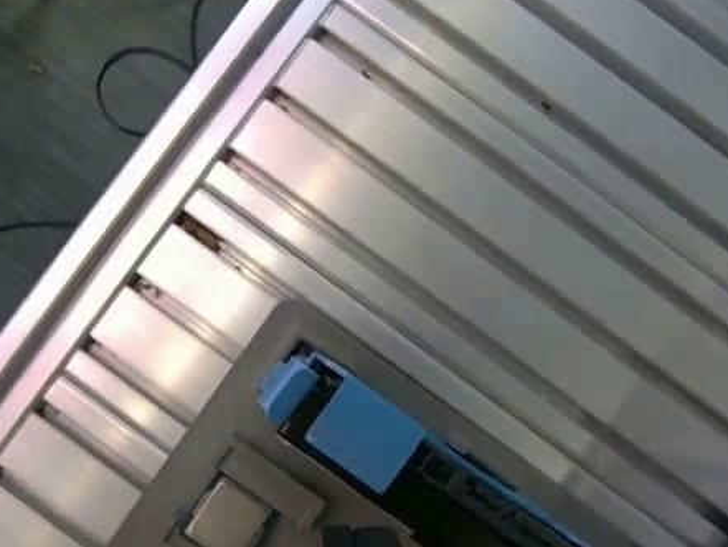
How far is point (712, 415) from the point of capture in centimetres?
34.9

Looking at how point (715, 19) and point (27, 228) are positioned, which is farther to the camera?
point (27, 228)

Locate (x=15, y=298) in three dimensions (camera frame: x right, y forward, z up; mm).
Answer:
(-627, 1130, -44)

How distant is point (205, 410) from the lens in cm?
31.8

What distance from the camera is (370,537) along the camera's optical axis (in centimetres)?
15.2

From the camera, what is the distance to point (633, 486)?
341mm

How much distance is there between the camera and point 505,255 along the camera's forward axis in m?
0.35

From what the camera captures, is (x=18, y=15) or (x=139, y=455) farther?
(x=18, y=15)

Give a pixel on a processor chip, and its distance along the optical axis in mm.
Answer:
(226, 518), 304 mm

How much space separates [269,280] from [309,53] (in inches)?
4.71

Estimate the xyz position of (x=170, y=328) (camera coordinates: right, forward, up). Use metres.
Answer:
(-0.099, 0.328, -0.028)

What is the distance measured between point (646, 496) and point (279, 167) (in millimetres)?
253

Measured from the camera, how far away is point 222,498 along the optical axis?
0.31m

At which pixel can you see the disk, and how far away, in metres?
(359, 437), 0.174 metres

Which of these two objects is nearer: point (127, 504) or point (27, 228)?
point (127, 504)

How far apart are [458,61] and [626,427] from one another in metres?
0.21

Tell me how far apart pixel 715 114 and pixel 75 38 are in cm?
113.2

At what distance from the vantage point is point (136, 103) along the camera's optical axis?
1175mm

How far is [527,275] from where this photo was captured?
0.35 m
